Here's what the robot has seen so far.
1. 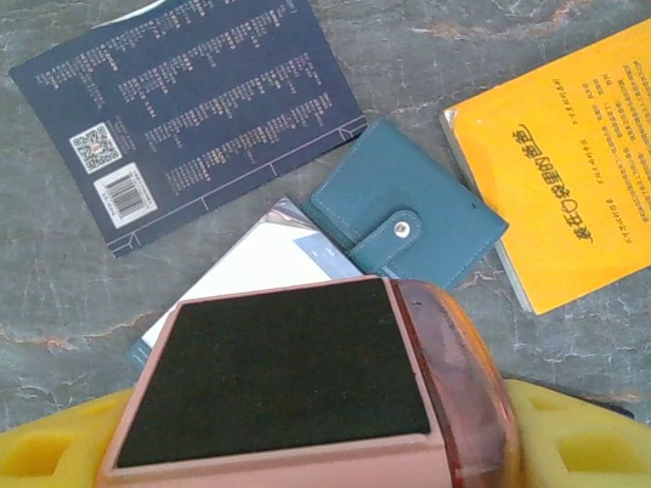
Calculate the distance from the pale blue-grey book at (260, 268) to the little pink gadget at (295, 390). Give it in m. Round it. 0.23
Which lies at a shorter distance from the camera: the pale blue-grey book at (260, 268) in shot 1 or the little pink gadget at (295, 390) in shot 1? little pink gadget
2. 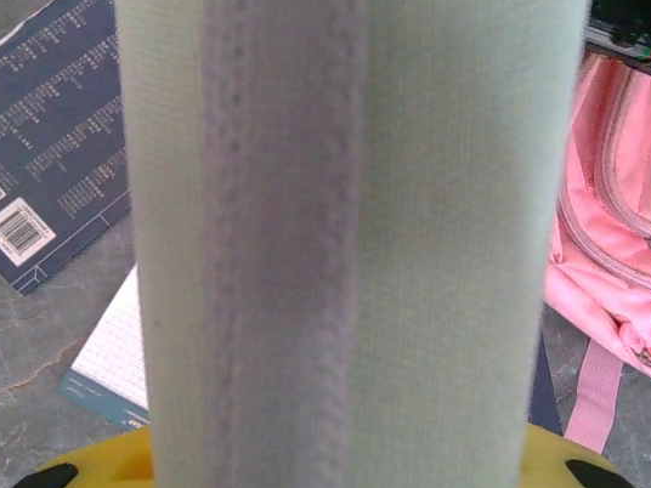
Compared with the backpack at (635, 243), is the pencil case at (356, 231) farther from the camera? no
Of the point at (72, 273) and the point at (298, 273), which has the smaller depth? point at (298, 273)
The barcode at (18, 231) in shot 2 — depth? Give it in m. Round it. 0.29
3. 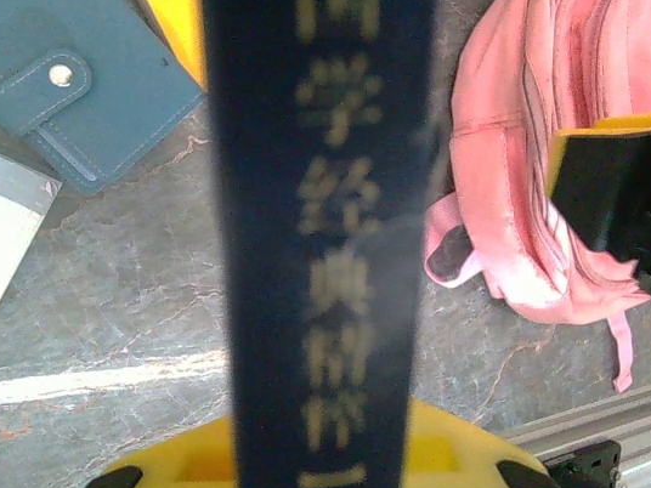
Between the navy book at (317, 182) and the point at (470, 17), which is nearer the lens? navy book at (317, 182)
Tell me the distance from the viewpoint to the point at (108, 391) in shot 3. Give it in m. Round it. 0.26
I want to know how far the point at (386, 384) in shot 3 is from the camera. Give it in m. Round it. 0.05
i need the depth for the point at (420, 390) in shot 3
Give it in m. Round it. 0.38
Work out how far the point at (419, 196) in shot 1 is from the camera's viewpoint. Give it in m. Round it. 0.29
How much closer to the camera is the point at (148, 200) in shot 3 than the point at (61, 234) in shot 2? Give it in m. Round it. 0.04
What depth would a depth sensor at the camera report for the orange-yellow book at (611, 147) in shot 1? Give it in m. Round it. 0.30
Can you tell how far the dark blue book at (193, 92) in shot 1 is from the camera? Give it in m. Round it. 0.30
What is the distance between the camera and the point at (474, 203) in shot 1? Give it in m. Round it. 0.29
